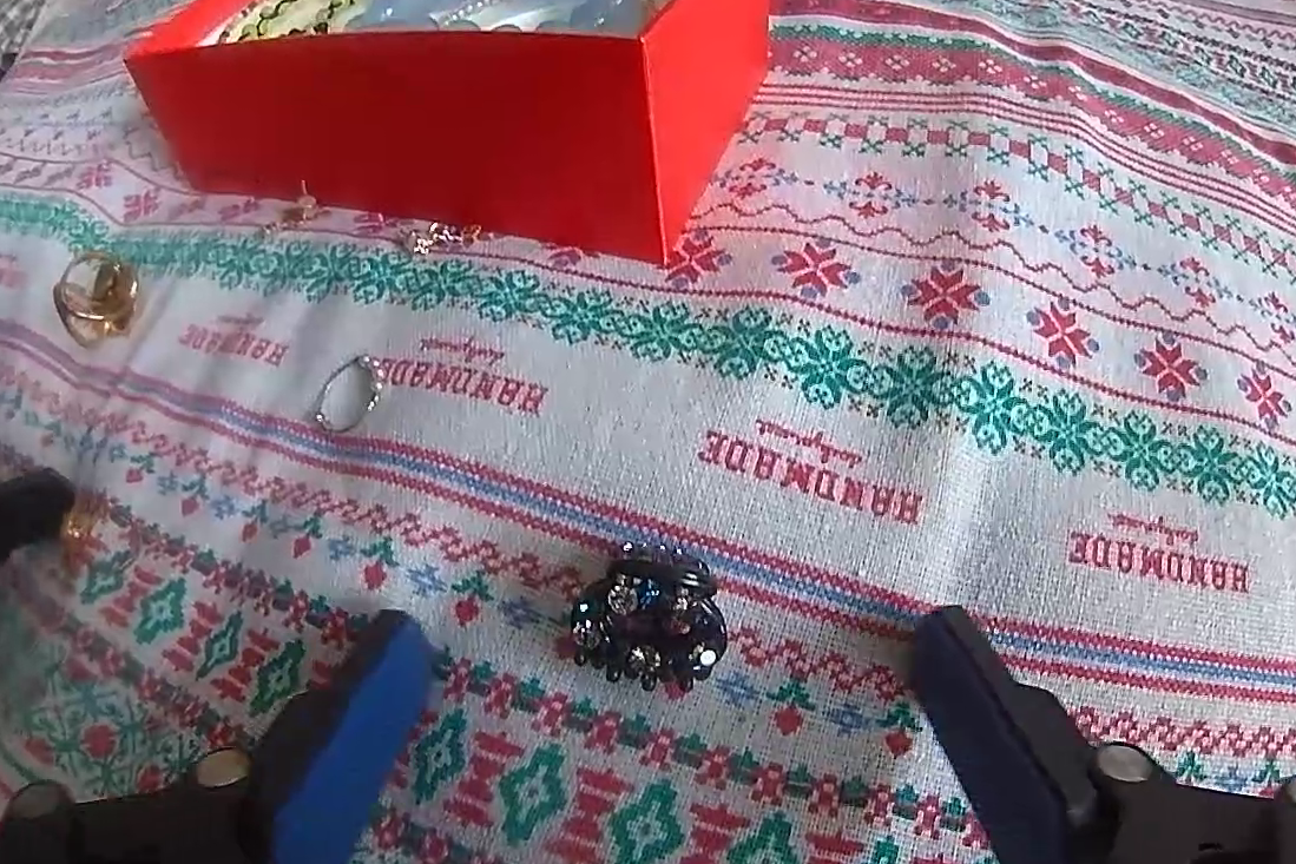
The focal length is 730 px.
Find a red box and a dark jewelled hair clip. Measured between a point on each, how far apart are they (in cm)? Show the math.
Red box: at (581, 140), depth ≈ 13.8 cm
Dark jewelled hair clip: at (646, 619), depth ≈ 10.8 cm
Offset in the image plane ≈ 8.8 cm
Depth offset = 13.8 - 10.8 = 3.0 cm
Straight-line distance = sqrt(offset in the image plane^2 + depth offset^2) = sqrt(8.8^2 + 3.0^2) = 9.3 cm
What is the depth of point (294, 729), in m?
0.074
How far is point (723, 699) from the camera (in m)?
0.108
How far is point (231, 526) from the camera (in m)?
0.129
